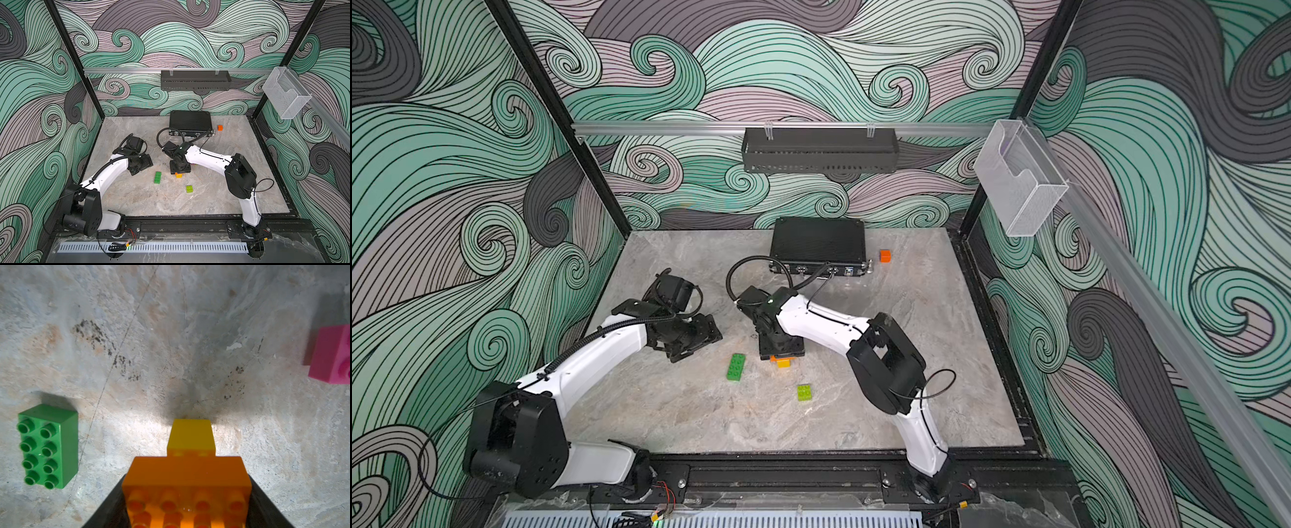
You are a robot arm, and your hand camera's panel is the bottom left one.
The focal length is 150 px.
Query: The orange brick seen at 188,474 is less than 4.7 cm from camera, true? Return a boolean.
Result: False
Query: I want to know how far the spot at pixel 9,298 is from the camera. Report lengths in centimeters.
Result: Looks like 11.5 cm.
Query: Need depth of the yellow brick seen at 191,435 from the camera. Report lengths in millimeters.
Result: Its depth is about 109 mm.
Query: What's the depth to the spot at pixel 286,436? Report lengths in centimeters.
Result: That's 13.0 cm.
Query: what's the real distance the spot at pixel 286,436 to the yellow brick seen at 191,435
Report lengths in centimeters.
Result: ~9.2 cm
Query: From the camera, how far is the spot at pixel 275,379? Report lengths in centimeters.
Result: 11.5 cm.
